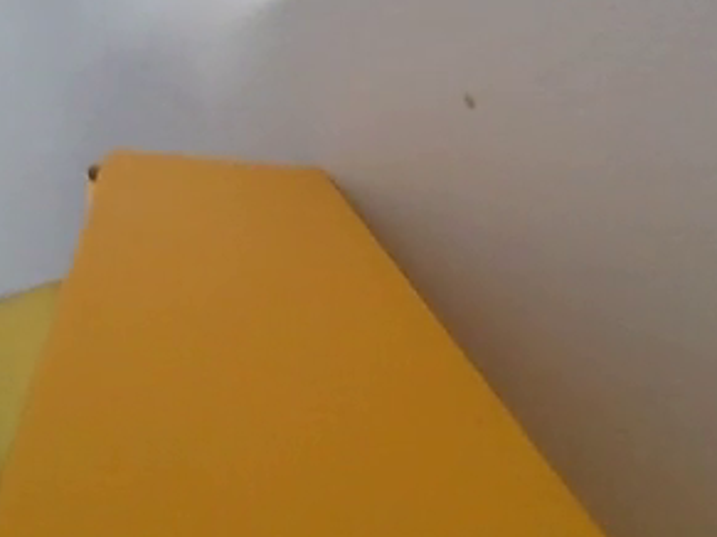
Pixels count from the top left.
<question>how far away is pixel (x=560, y=267) from the camera in this shot
Answer in cm. Leave out the unit.</question>
<answer>13.6</answer>
<question>For pixel (x=181, y=185) and pixel (x=654, y=336), whose distance to the camera is larger?</question>
<answer>pixel (x=181, y=185)</answer>
<question>Give me the depth of pixel (x=153, y=13). Answer in cm. Leave out the unit.</question>
<answer>25.0</answer>
<question>What's the depth to pixel (x=666, y=269) in cm? Leave out the unit.</question>
<answer>12.0</answer>
<question>From the camera, how far is pixel (x=311, y=104) in cm? Leave out the unit.</question>
<answer>18.9</answer>
